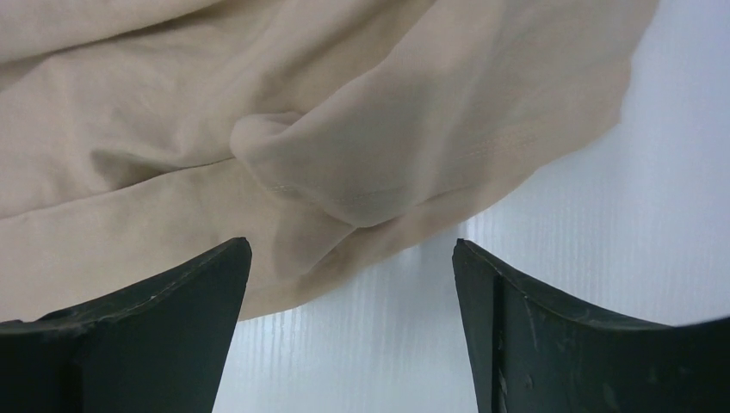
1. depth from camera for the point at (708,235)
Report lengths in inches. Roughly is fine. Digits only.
7
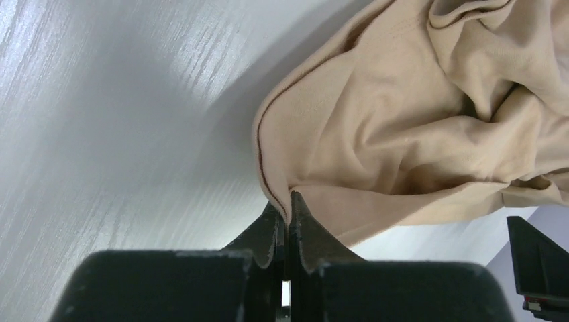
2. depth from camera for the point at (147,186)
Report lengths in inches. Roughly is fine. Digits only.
5
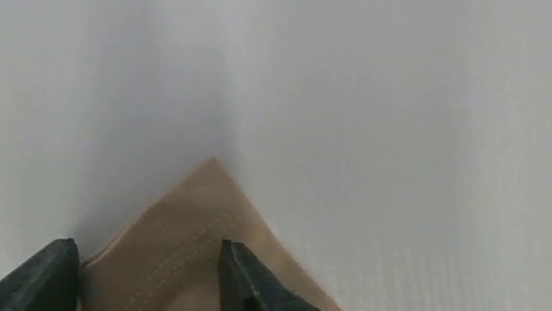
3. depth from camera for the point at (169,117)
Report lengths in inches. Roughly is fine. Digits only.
6
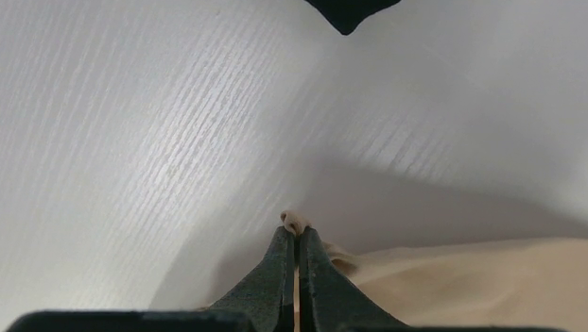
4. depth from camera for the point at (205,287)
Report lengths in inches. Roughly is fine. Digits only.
8
